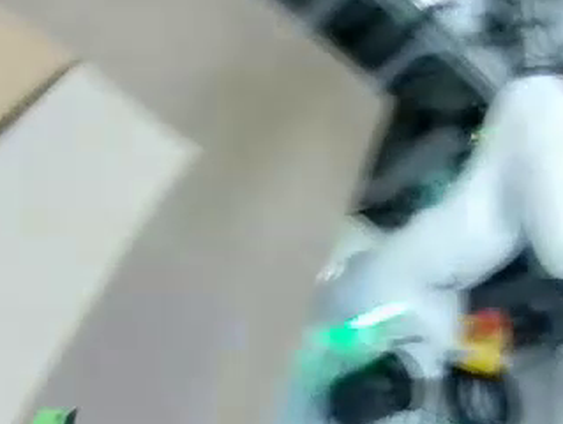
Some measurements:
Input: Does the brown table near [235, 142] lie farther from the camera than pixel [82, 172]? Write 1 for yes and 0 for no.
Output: 1
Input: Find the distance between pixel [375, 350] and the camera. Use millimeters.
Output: 841 mm
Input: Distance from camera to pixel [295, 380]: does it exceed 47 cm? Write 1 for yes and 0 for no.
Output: 1
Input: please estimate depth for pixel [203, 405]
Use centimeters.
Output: 53 cm
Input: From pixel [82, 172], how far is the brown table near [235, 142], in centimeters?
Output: 29 cm
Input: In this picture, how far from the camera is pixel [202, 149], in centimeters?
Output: 68 cm
